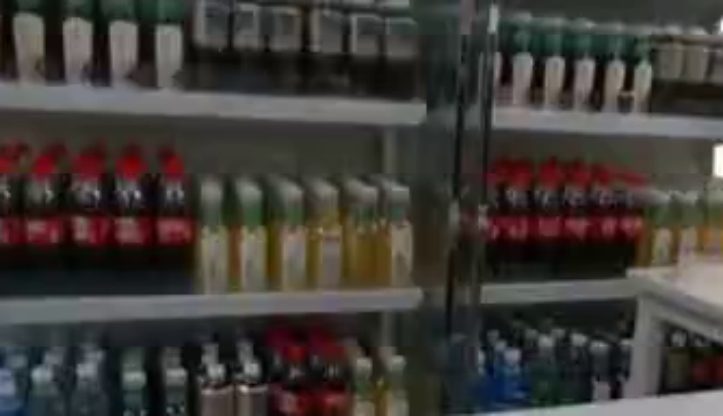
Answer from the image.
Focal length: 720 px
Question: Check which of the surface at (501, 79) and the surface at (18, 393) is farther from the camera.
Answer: The surface at (501, 79), it's more distant.

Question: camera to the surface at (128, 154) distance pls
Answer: It's 1.44 m away.

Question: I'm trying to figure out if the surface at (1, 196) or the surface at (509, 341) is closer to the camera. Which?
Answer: Going with the surface at (1, 196).

